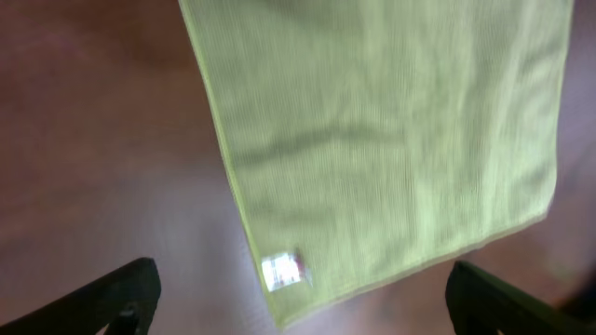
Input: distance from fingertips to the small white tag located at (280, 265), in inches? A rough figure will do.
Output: 6 inches
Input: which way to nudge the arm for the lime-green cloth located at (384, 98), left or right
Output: right
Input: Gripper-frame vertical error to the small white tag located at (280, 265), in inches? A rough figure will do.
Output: down 4 inches
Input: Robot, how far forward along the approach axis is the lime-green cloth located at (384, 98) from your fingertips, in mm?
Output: 158 millimeters
